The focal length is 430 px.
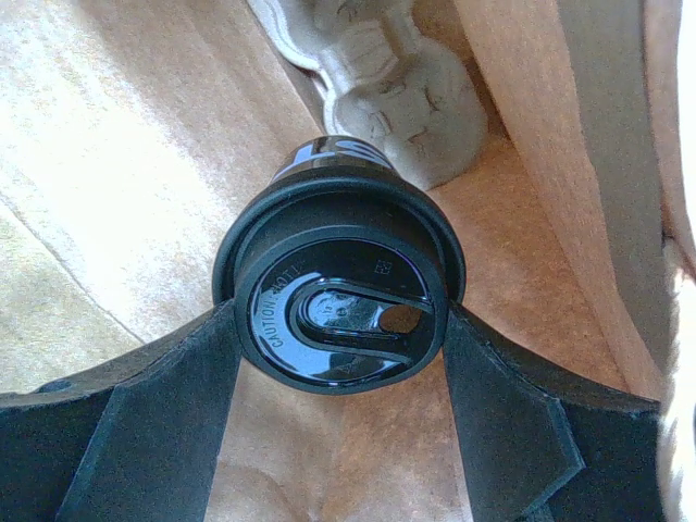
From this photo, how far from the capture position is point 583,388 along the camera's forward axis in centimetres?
7.5

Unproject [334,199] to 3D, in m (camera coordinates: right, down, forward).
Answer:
(-0.007, -0.018, 0.130)

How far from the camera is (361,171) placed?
0.13 meters

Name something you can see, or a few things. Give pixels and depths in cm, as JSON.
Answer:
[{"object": "black lidded coffee cup", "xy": [337, 311], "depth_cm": 14.1}]

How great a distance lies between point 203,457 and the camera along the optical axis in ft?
0.36

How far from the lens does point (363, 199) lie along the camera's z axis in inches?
5.18

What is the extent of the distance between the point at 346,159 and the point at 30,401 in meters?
0.12

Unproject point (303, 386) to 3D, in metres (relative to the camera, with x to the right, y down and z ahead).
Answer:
(-0.019, 0.046, 0.153)

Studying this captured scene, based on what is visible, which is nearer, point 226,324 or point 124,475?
point 124,475

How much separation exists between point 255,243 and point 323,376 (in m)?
0.06

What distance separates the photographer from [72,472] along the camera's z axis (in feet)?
0.20

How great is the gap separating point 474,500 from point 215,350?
7.7cm

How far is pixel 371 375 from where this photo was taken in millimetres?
154

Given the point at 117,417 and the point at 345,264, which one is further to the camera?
the point at 345,264

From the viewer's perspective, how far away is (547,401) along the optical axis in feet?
0.21

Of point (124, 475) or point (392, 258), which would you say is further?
point (392, 258)

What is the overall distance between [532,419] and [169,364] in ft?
0.23

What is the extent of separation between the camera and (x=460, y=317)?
4.86 inches
